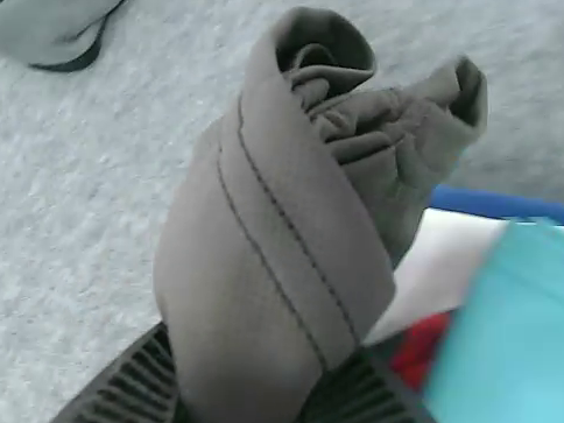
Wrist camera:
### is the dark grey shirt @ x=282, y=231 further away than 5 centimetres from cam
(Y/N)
Y

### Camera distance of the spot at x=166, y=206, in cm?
32.4 centimetres

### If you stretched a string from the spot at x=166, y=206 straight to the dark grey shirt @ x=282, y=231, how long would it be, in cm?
24.6 centimetres

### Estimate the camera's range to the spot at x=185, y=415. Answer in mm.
95 millimetres

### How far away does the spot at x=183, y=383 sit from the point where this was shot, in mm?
93 millimetres

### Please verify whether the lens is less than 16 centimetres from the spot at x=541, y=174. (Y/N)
N

